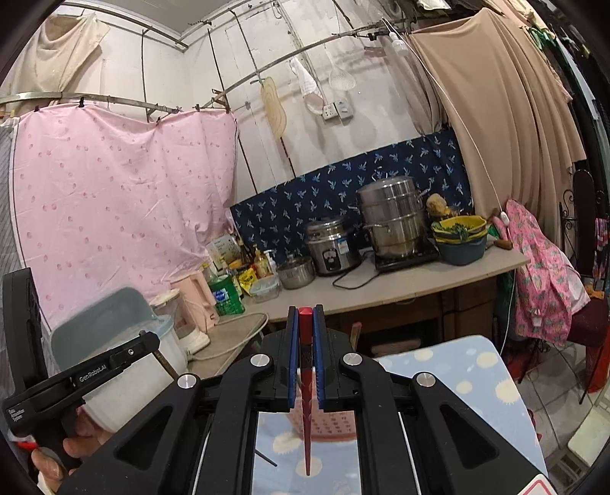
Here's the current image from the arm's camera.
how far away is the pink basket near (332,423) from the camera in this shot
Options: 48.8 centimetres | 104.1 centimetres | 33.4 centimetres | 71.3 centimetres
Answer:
33.4 centimetres
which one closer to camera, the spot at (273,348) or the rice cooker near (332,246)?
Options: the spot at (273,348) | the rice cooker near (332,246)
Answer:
the spot at (273,348)
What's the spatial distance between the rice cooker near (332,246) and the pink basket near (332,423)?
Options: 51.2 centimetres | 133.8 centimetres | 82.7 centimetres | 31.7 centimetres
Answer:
82.7 centimetres
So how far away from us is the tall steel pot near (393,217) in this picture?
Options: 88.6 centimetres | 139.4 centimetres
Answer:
88.6 centimetres
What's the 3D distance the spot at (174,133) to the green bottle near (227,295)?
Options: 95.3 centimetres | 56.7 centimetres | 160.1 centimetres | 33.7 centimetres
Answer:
95.3 centimetres
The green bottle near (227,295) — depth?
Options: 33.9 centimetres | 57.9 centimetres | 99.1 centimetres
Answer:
99.1 centimetres
